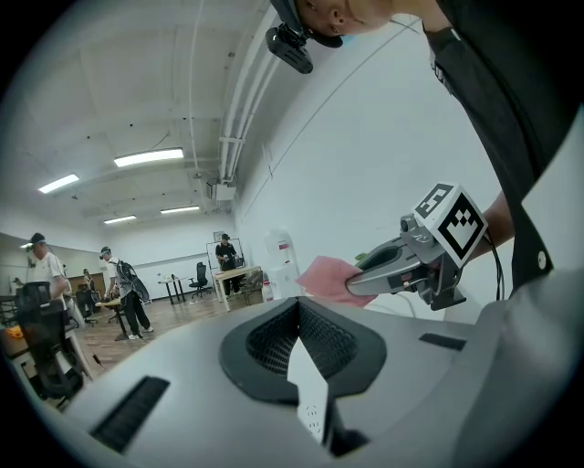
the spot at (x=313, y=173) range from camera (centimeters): 123.9
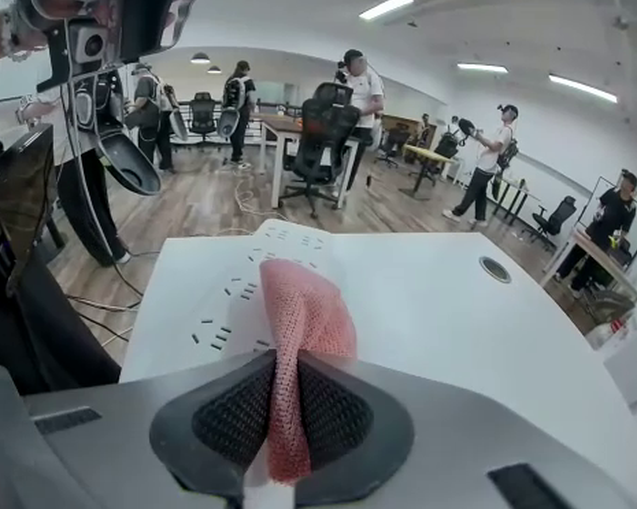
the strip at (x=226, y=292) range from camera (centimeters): 15.5
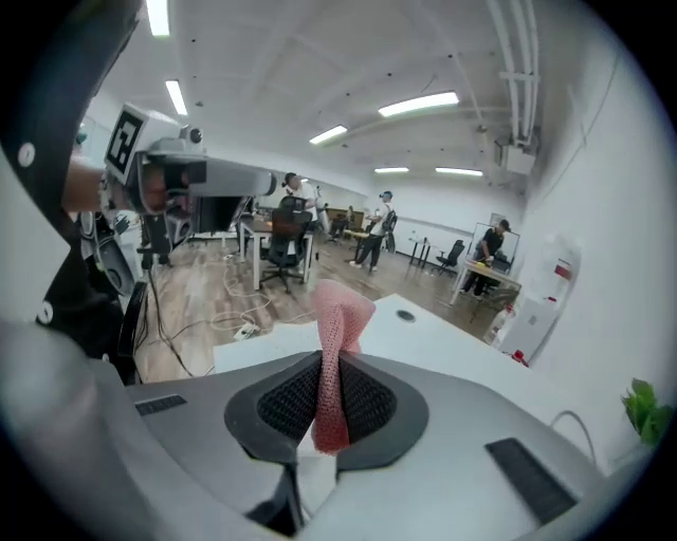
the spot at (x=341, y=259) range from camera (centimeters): 389.6
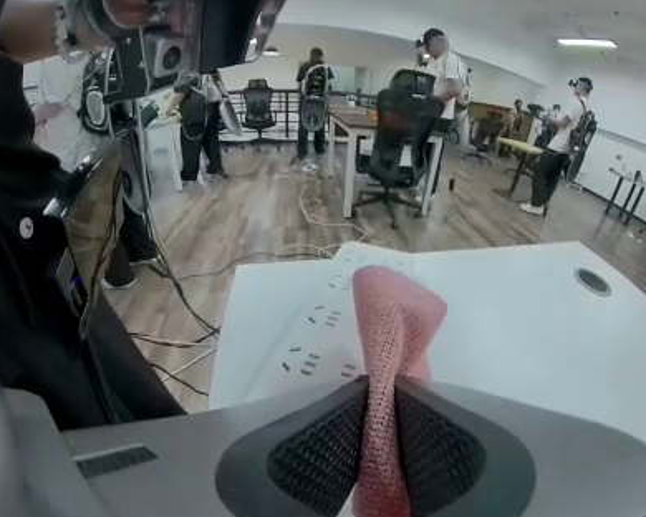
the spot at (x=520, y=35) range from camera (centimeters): 291.9
